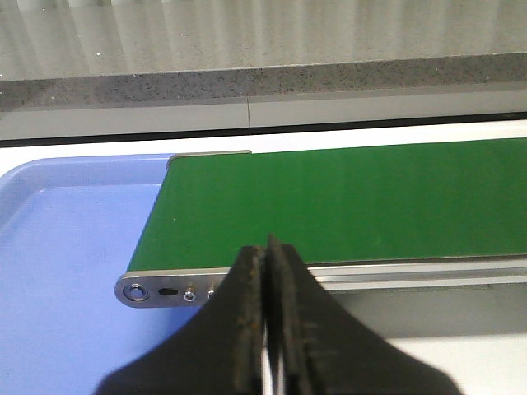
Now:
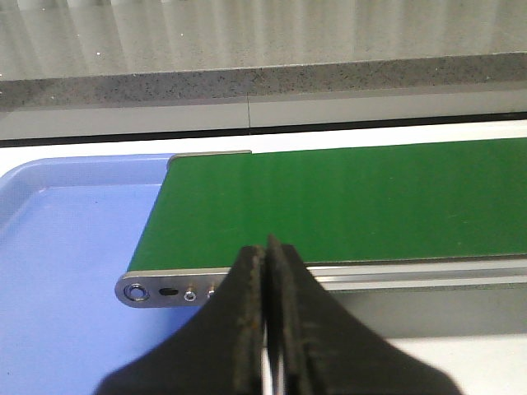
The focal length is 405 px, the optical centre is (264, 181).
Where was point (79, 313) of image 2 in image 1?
[78, 313]
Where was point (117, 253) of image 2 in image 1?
[117, 254]
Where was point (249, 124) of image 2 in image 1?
[249, 124]
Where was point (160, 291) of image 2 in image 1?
[160, 291]
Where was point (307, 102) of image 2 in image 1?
[307, 102]
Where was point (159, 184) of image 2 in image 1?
[159, 184]
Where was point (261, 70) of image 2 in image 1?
[261, 70]
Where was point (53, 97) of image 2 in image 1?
[53, 97]
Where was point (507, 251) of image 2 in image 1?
[508, 251]
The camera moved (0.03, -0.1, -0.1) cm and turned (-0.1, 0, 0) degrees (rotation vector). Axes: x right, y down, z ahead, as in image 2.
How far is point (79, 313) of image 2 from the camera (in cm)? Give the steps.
Match in image 1: (78, 313)
Lens distortion: small
Corrected for the turn = (78, 313) rotated by (0.1, 0, 0) degrees = (78, 312)
Parallax in x = 78 − 79 = -1 px, too small to triangulate
Depth ≈ 31.8 cm
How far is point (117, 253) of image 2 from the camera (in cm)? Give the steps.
Match in image 1: (117, 254)
Lens distortion: small
Corrected for the turn = (117, 254) rotated by (0.1, 0, 0) degrees = (117, 253)
Parallax in x = 117 − 117 = 0 px, too small to triangulate
Depth ≈ 37.1 cm
